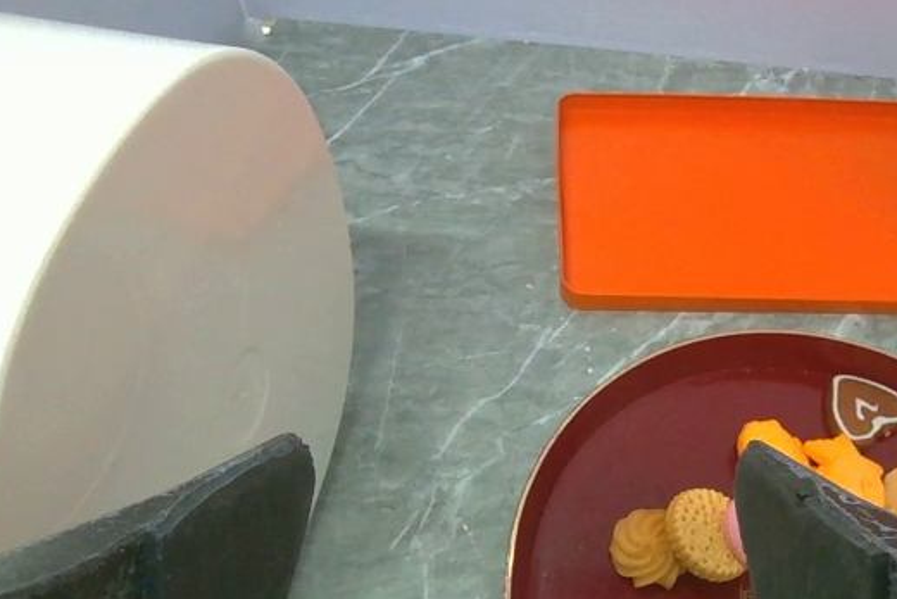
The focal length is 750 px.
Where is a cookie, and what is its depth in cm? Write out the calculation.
Pixel: (701, 532)
Edges: (695, 489), (712, 581)
Size in pixels = sqrt((712 - 695)**2 + (581 - 489)**2) = 94 px
Real size ~ 4.5 cm
Distance = focal length * real size / size in pixels = 750 * 4.5 / 94 = 35.9 cm
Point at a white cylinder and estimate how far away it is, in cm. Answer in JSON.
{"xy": [47, 270], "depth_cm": 16.8}
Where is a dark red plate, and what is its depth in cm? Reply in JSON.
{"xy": [582, 460], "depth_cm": 40.8}
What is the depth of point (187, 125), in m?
0.214
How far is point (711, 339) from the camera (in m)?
0.433
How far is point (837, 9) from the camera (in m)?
0.588
